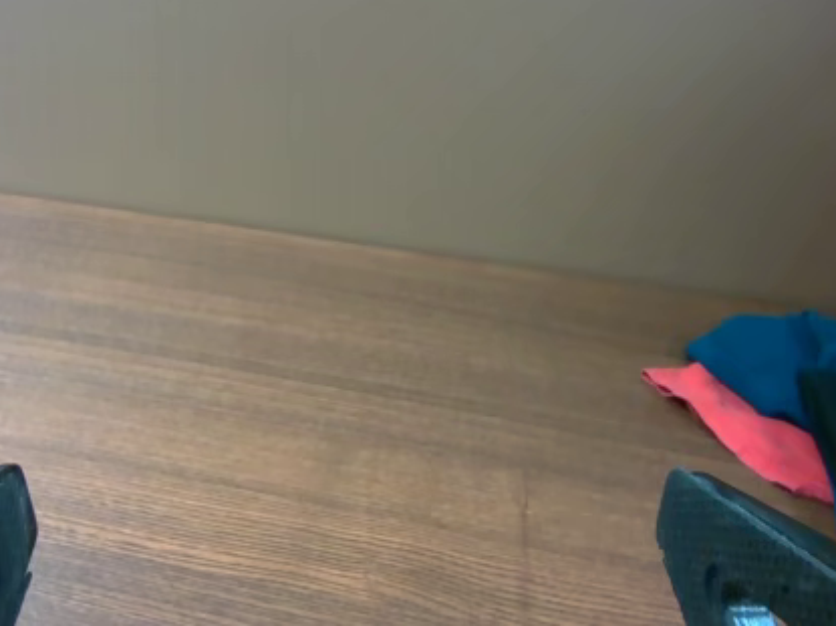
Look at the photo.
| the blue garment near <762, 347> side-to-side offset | 10.7 inches to the right. |
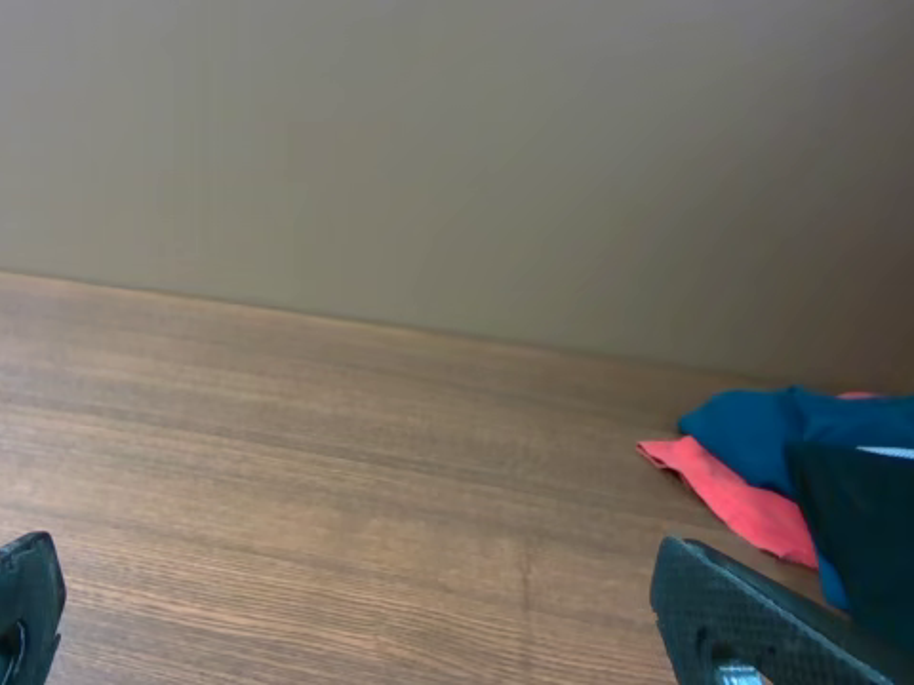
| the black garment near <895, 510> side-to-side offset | 11.6 inches to the right. |
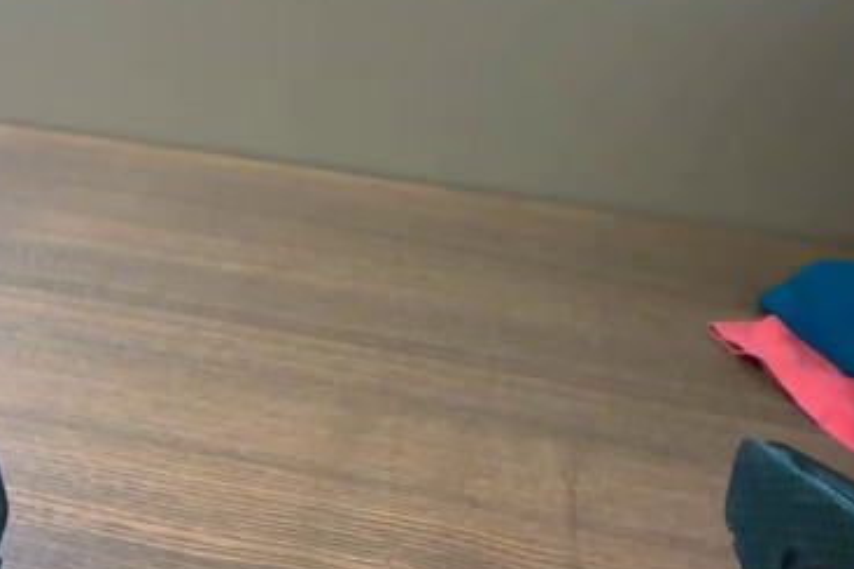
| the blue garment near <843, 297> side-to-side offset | 10.7 inches to the right. |
